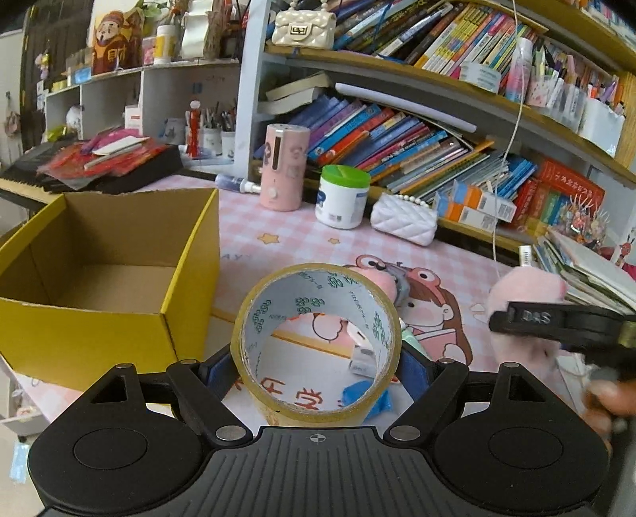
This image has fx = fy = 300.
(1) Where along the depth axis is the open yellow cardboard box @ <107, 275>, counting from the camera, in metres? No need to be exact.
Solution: 0.33 m
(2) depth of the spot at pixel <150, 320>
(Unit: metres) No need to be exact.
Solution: 0.16 m
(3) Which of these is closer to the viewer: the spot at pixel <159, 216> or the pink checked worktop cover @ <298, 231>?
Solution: The spot at pixel <159, 216>
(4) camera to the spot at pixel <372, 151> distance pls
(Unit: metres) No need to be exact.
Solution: 0.61 m
